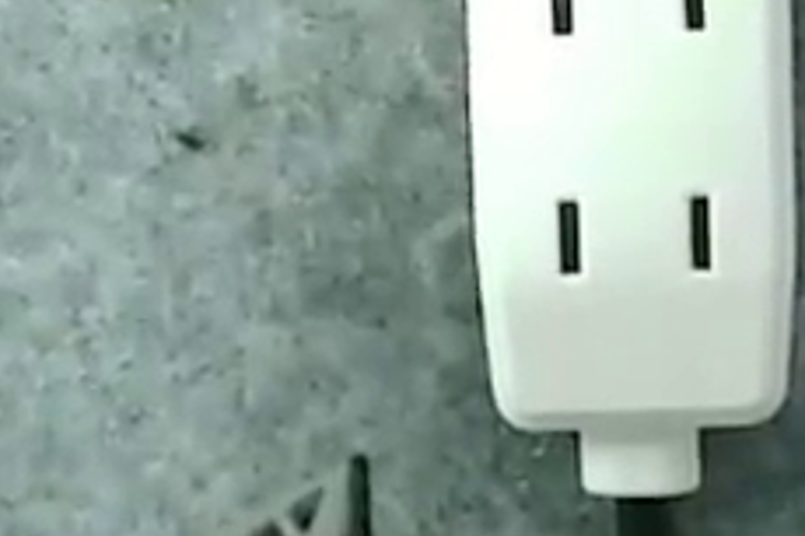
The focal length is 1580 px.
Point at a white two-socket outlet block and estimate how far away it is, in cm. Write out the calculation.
Location: (624, 15)
Endpoints: (472, 201), (791, 191)
Size in pixels = sqrt((791 - 472)^2 + (201 - 191)^2) = 319 px
Real size ≈ 2.9 cm
Depth = focal length * real size / size in pixels = 1580 * 2.9 / 319 = 14.4 cm
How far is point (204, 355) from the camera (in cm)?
16.4
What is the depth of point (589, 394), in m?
0.146
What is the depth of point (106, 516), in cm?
16.2
